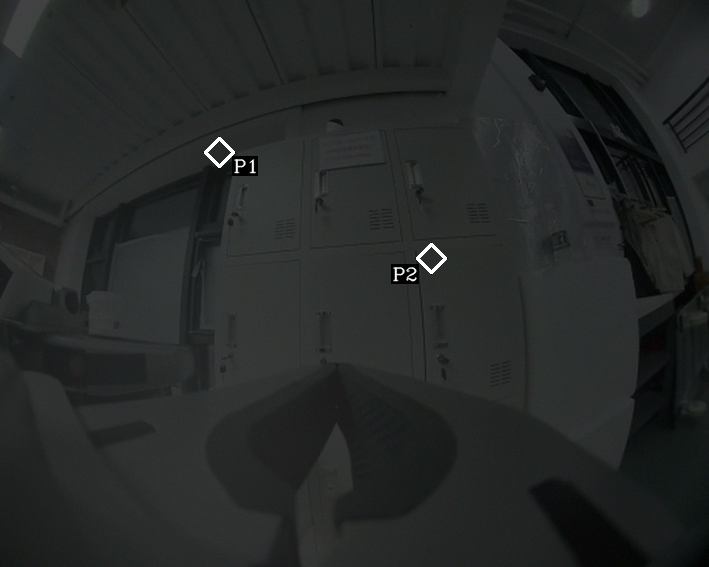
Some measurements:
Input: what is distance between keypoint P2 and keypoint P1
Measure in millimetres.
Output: 1991
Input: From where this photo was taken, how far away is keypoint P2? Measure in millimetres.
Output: 538
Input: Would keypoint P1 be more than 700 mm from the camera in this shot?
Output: yes
